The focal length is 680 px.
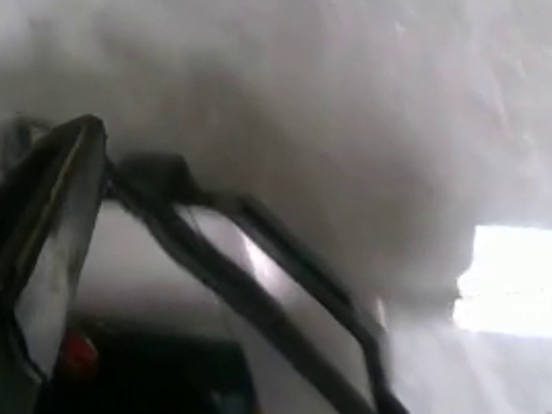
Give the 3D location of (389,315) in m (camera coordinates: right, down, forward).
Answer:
(0.127, 0.119, 0.748)

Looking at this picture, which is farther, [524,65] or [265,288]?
[524,65]

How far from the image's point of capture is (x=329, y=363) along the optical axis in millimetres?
471

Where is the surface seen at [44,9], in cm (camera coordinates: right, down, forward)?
(-24.8, -21.4, 72.3)

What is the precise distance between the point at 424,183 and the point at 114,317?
0.343 meters

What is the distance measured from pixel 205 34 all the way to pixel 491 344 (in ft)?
1.503

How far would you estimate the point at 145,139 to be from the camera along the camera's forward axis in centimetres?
73.8

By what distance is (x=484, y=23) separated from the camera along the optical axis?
2.155ft

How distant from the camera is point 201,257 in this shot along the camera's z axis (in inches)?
18.31

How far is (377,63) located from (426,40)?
55 mm

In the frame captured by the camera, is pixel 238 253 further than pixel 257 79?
No

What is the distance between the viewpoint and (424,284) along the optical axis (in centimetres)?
73.4

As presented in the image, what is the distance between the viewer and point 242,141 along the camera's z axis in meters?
0.718

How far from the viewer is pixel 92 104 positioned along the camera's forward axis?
2.422ft

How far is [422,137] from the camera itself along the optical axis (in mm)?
685

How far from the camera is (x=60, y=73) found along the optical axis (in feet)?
2.415

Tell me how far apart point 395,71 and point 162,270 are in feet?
1.076

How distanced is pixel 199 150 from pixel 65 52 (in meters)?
0.180

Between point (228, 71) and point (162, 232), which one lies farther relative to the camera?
point (228, 71)

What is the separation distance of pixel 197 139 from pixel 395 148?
8.34 inches

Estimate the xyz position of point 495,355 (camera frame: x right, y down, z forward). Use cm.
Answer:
(24.4, 16.3, 74.6)
